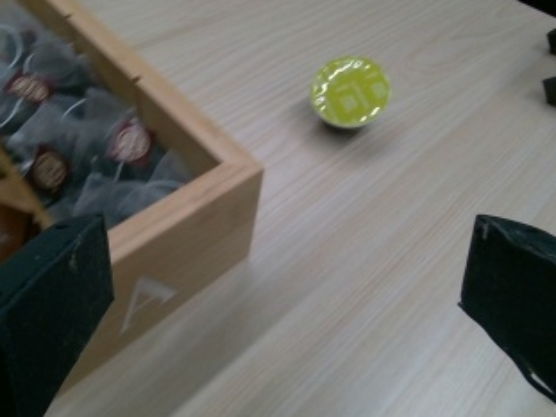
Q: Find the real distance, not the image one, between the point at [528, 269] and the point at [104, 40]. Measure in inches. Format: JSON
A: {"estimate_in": 8.3}
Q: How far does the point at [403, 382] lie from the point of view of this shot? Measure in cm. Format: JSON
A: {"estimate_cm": 19.0}
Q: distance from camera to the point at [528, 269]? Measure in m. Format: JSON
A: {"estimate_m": 0.077}
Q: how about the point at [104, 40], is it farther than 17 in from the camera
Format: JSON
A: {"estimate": false}
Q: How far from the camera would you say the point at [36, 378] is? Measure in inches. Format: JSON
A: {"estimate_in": 2.5}
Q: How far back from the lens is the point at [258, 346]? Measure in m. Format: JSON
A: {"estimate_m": 0.190}
